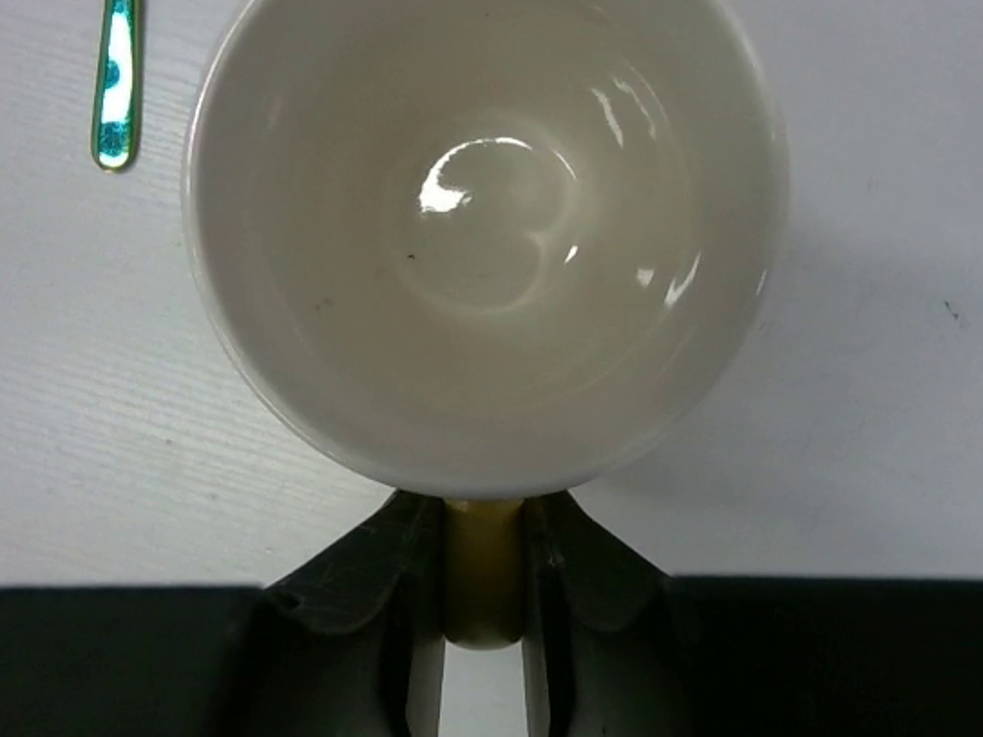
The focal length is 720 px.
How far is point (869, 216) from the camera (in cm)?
19.4
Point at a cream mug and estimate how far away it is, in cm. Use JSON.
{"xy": [486, 163], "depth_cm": 12.1}
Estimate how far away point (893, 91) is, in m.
0.19
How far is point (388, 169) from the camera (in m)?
0.12
